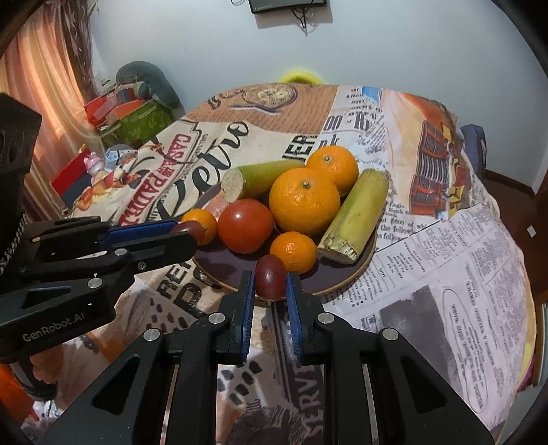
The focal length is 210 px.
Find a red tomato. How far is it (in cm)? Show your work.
Position in the image: (246, 223)
Edges: (227, 247), (261, 204)
Apparent size = sqrt((261 - 227)**2 + (247 - 204)**2) = 55 px
True size ~ 4.7 cm
Depth = focal length * true size / apparent size = 210 * 4.7 / 55 = 17.9 cm
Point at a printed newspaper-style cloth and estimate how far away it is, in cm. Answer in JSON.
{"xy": [446, 277], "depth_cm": 13.9}
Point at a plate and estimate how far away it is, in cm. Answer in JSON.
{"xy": [219, 263], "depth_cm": 17.9}
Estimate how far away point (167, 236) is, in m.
0.110
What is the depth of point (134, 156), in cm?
33.0
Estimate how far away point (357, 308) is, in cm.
14.9
